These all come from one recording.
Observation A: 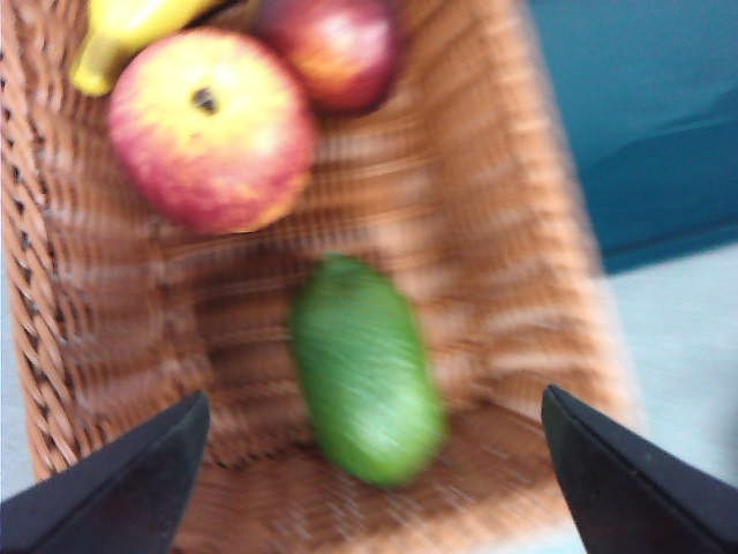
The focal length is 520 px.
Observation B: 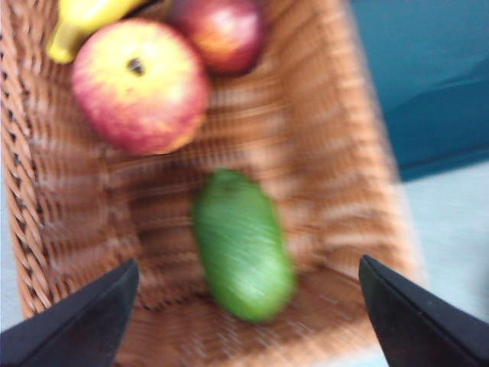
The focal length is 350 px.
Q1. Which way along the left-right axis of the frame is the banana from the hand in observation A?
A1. left

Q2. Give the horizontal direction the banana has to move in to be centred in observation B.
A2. right

